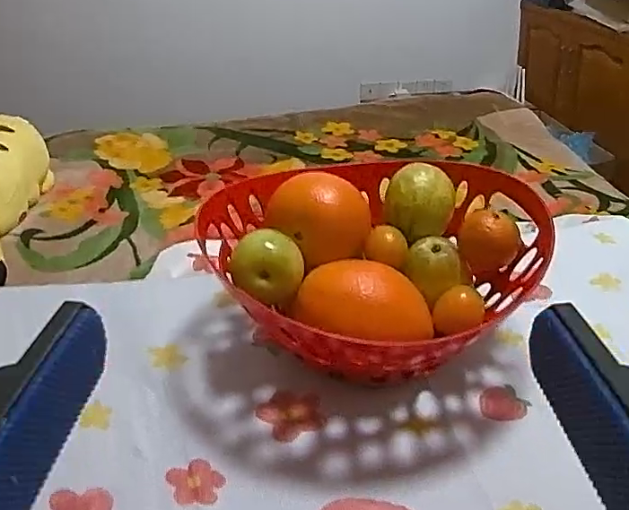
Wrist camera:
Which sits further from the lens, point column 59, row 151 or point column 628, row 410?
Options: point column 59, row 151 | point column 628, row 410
point column 59, row 151

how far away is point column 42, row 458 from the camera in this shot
0.3 feet.

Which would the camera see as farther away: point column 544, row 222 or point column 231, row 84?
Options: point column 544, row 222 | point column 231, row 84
point column 231, row 84

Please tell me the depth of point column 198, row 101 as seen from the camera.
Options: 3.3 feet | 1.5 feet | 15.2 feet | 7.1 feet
7.1 feet

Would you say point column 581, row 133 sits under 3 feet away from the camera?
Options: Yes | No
No

